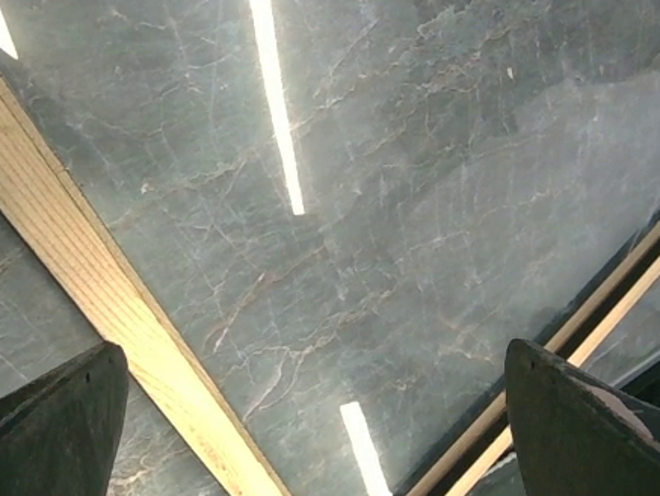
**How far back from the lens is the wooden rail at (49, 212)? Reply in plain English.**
17.7 centimeters.

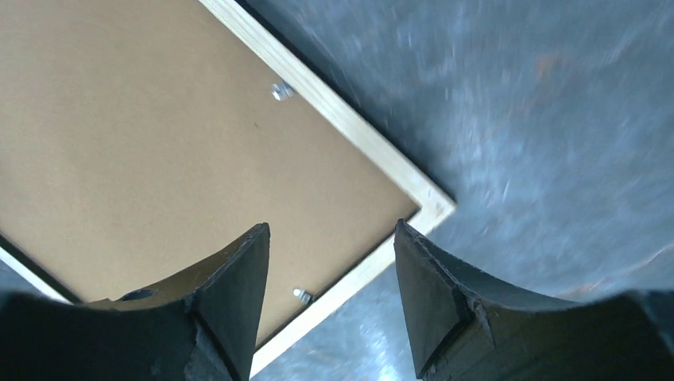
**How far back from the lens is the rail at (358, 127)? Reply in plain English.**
21.9 centimeters.

